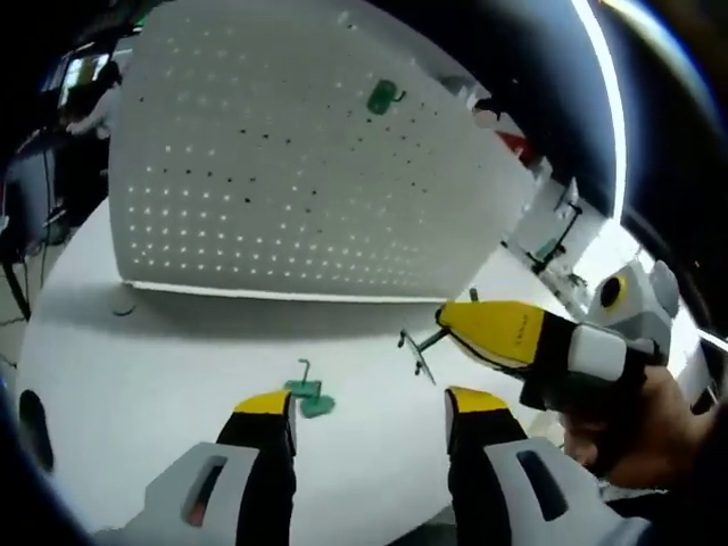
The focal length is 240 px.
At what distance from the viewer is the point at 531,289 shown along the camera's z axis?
120.9 centimetres

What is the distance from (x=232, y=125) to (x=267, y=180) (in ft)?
0.26

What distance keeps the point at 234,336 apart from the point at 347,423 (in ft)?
0.60

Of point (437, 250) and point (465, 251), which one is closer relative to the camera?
point (437, 250)

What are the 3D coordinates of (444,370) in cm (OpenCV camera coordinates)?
(13.8, 16.6, 40.1)

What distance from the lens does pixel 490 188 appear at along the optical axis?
0.38 meters

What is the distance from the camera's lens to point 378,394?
0.31 m

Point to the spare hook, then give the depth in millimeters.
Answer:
(307, 395), 259 millimeters

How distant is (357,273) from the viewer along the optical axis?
0.40 metres

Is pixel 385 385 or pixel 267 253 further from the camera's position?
pixel 385 385

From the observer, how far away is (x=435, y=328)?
489mm

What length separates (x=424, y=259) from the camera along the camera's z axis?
447mm

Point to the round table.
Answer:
(137, 375)

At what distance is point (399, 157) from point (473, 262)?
1.120 ft

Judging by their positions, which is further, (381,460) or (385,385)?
(385,385)

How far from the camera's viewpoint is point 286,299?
374mm

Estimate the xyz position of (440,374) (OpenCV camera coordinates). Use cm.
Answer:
(12.8, 16.9, 38.9)

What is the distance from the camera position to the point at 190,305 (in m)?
0.28

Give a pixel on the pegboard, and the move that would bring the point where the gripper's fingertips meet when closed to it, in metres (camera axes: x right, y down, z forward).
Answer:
(284, 172), offset (-0.090, -0.169, 0.116)

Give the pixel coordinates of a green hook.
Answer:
[419, 346]

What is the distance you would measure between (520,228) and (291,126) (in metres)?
5.29
